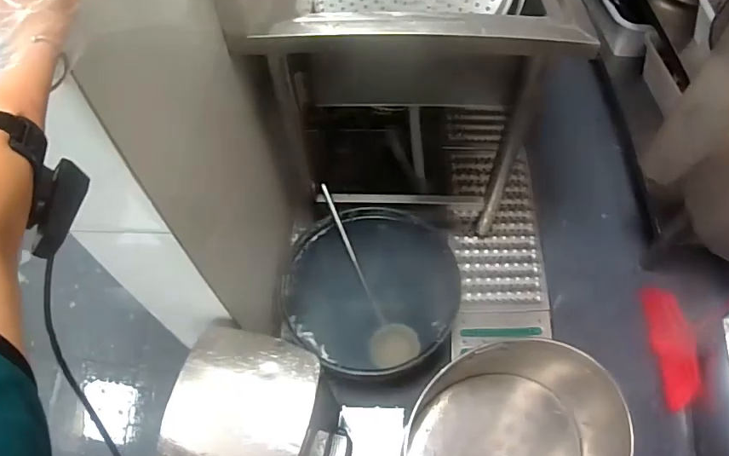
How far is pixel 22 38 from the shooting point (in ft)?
1.078

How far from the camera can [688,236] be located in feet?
3.729

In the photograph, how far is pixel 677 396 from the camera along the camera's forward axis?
128.1 cm

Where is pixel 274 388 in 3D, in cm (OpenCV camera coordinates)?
(-15.4, 28.2, 87.9)

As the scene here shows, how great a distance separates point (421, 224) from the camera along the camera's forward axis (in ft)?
4.980

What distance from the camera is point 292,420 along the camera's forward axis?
86.5cm

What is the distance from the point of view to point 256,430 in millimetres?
843

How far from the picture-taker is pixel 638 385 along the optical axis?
144.6 cm

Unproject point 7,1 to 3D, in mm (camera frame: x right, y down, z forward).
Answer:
(-289, -182, 323)

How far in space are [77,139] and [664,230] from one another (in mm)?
1487

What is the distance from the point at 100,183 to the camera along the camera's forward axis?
95.4 centimetres

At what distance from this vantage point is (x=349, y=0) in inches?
43.92

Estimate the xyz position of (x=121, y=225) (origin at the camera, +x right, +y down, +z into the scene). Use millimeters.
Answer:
(-483, -1, 967)
